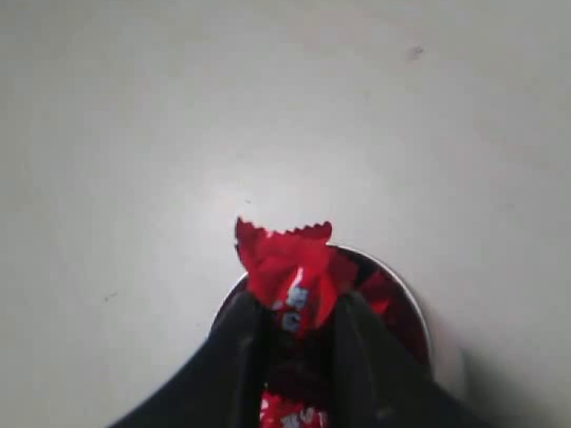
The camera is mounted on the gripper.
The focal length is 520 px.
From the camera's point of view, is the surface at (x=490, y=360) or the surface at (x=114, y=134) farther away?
surface at (x=114, y=134)

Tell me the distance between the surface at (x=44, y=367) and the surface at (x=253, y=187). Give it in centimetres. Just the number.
13.6

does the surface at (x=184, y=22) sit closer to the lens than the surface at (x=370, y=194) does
No.

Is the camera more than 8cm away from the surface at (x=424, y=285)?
Yes.

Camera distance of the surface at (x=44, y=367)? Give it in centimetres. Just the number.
26.9

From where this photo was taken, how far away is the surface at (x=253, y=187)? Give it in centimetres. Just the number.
26.6

